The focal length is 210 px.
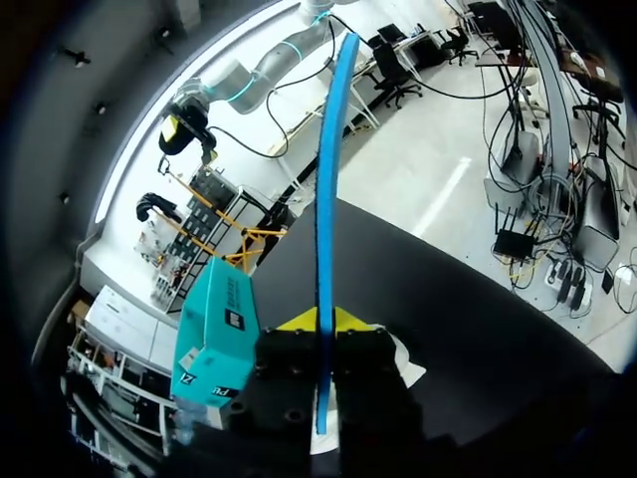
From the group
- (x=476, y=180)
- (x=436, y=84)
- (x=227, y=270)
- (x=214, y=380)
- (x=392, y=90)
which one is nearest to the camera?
(x=214, y=380)

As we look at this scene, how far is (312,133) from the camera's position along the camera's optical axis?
300.8cm

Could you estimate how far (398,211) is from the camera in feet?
4.903

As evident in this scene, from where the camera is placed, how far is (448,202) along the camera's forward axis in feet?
3.875

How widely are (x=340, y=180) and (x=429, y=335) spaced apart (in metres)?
2.332

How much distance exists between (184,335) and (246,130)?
2751 mm

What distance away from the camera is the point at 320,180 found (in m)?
0.078

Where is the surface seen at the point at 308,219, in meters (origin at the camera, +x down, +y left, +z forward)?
(-0.048, 0.047, 0.668)

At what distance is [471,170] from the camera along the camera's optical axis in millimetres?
1155

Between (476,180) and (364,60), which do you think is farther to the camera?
(364,60)

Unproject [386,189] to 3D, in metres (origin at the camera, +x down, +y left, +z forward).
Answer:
(-0.390, -0.553, 1.738)

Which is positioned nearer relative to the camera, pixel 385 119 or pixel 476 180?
pixel 476 180

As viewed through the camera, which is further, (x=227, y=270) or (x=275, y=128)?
(x=275, y=128)

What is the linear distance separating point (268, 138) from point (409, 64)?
2.736 m

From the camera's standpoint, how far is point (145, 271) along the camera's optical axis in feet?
8.238

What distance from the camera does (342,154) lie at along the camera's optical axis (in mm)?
2851

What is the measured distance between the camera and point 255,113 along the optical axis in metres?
2.490

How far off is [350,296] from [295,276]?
0.670 ft

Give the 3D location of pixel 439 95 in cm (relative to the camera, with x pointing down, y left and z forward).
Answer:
(-182.4, -152.2, 197.7)

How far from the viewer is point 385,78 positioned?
2290mm

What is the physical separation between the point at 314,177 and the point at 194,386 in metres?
3.045

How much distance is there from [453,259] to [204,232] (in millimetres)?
2824

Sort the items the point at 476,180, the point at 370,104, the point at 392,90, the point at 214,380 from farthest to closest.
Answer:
the point at 370,104, the point at 392,90, the point at 476,180, the point at 214,380
